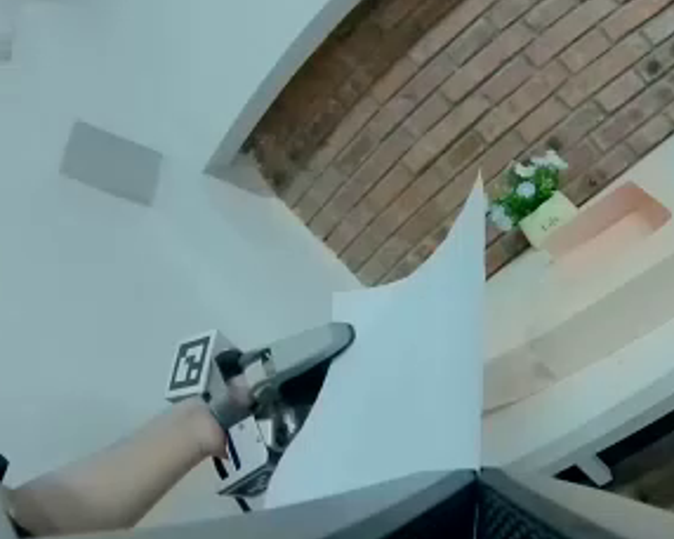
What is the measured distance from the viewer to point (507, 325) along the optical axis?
50.3 cm

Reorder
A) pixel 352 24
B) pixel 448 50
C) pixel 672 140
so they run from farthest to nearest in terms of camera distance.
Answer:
pixel 352 24
pixel 448 50
pixel 672 140

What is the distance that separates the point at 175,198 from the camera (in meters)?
0.836

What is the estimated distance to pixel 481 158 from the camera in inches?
28.60

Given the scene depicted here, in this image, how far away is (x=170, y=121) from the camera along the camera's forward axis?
875 mm

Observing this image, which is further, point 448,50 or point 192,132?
point 192,132

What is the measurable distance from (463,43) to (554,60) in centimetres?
20.1

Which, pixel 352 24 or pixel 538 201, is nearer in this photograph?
pixel 538 201

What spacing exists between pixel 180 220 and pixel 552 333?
0.775 m

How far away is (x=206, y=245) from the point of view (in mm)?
806

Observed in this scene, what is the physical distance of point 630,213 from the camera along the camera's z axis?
16.26 inches

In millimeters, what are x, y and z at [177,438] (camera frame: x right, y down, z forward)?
(-152, 146, 318)

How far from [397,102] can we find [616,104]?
0.485 metres

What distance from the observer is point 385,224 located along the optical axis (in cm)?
87.6

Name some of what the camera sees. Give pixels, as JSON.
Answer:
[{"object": "sheet", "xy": [404, 382]}]

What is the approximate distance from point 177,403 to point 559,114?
807 mm

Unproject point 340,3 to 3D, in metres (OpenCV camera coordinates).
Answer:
(-0.030, -0.539, 0.669)

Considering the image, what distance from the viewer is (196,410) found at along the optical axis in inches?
12.35
